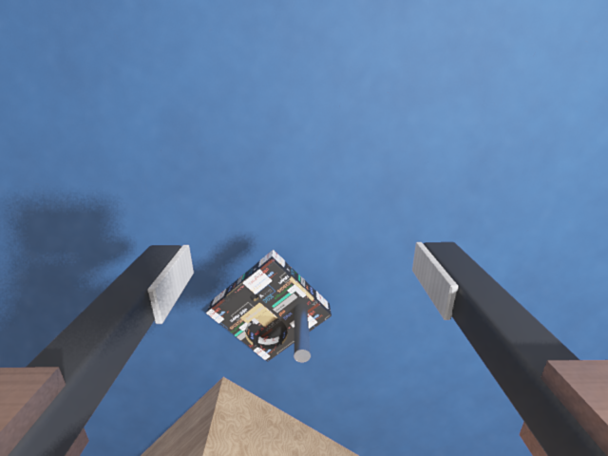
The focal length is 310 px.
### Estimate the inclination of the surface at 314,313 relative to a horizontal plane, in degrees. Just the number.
0

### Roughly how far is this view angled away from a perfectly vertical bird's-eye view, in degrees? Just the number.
23

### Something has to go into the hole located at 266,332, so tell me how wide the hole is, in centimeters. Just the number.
4.5

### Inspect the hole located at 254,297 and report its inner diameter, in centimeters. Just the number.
0.8

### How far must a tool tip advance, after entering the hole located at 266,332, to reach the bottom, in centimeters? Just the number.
1.6

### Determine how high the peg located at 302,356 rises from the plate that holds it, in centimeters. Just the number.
6.3

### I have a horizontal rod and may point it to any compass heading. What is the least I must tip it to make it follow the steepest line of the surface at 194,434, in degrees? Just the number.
90

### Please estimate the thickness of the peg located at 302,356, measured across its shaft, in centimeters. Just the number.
1.4

